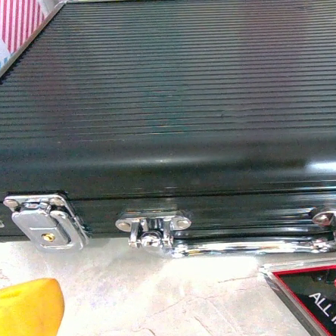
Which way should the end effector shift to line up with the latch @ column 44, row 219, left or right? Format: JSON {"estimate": "left"}
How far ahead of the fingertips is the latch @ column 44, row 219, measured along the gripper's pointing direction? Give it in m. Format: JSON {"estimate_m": 0.044}
